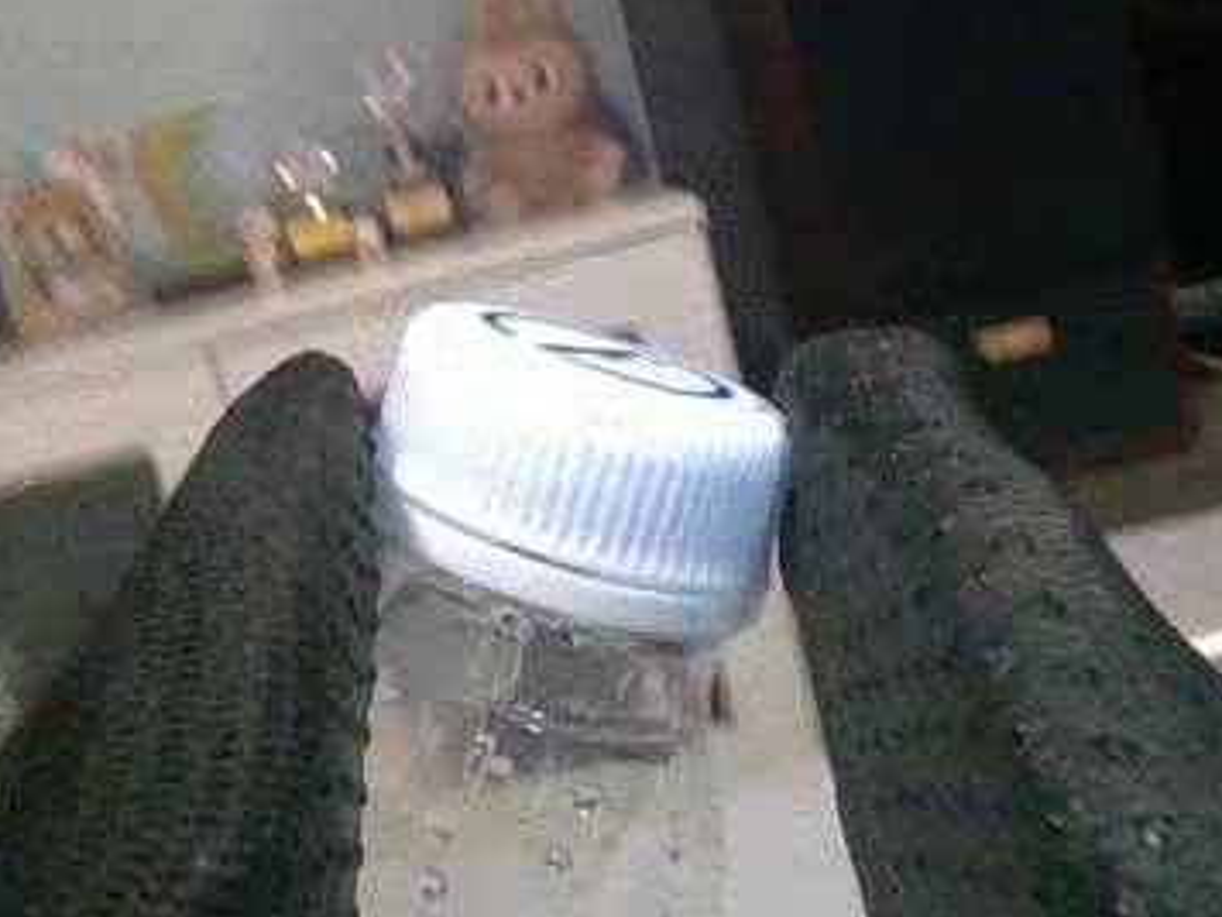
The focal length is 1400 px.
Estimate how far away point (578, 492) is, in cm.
9.1
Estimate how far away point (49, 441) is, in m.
0.98
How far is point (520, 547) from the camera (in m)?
0.09
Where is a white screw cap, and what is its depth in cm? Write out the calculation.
Location: (574, 472)
Endpoints: (382, 422), (777, 526)
Span in the image = sqrt((777 - 382)**2 + (526 - 422)**2) = 408 px
Physical span ~ 2.8 cm
Depth = focal length * physical span / span in the image = 1400 * 2.8 / 408 = 9.6 cm
